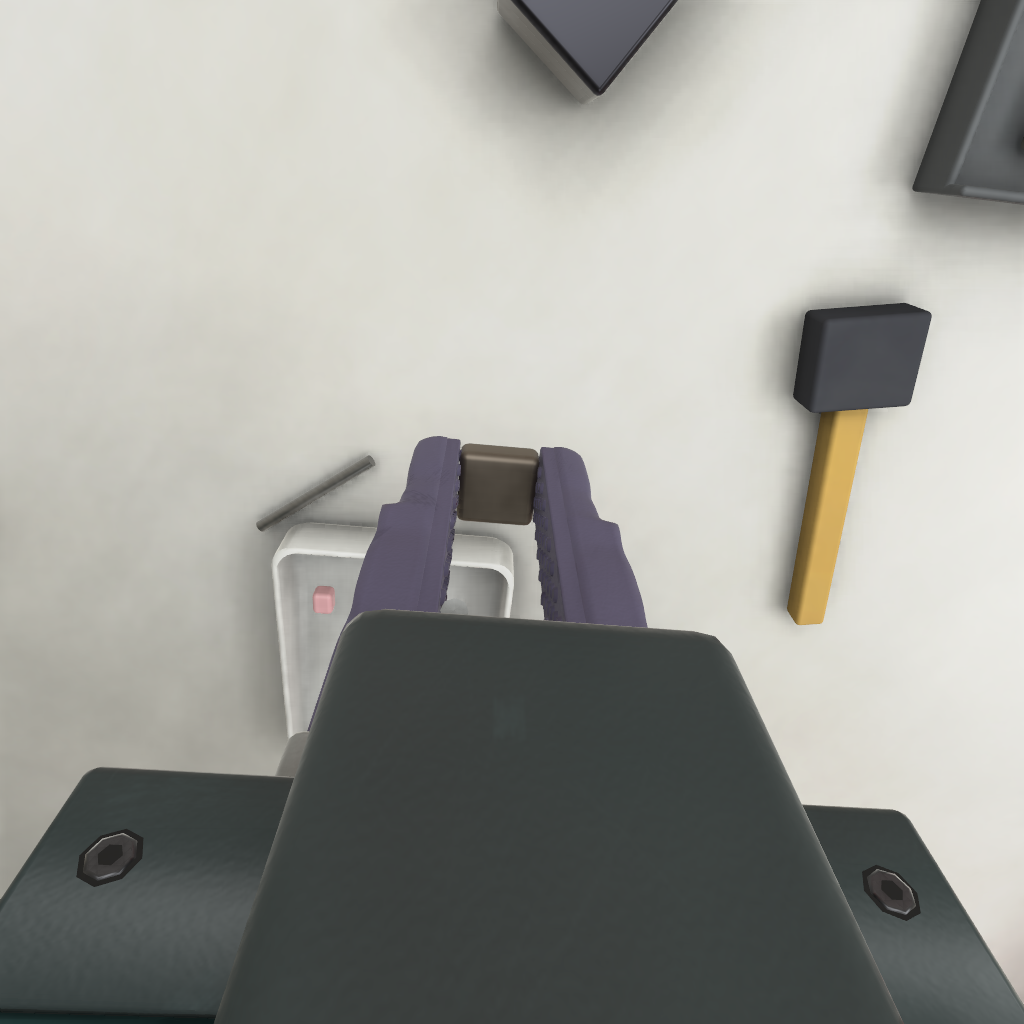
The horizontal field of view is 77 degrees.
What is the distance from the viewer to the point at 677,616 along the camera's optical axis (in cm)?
30.9

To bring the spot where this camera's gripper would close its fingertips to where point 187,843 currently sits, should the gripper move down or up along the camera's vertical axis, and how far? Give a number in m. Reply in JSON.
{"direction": "down", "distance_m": 0.039}

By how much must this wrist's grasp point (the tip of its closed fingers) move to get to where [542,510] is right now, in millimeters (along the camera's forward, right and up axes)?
(-25, 11, -10)

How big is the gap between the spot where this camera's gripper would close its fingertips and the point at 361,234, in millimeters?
113

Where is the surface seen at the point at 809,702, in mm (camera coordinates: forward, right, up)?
(339, 158, -101)

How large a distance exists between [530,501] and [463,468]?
1.9cm

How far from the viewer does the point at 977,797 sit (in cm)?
38.0

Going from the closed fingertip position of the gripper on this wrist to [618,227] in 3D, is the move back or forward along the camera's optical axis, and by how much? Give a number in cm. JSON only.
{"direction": "forward", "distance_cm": 5.5}

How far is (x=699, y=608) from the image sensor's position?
30.7cm

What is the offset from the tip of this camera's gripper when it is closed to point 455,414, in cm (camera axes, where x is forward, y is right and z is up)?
(8.8, -1.9, 2.8)

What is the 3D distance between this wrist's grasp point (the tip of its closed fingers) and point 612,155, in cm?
12.3

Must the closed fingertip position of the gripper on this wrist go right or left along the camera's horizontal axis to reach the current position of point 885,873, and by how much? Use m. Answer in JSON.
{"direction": "right", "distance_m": 0.038}

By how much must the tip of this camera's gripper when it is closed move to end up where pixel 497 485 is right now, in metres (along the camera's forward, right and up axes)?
(-0.007, 0.000, -0.004)

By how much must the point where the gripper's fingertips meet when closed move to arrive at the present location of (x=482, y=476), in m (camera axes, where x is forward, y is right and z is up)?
(-0.008, -0.004, -0.002)

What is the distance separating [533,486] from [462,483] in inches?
0.71

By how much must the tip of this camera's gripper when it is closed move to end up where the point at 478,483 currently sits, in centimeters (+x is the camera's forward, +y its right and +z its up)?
(-0.7, -0.5, -0.4)

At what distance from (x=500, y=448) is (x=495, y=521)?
0.019 m

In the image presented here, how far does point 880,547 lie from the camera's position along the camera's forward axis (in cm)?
29.1

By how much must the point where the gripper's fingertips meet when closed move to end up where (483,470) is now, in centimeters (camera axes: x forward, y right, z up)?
(-0.9, -0.3, 0.0)

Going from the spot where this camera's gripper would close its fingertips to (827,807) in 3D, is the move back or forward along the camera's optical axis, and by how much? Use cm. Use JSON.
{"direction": "back", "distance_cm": 10.4}
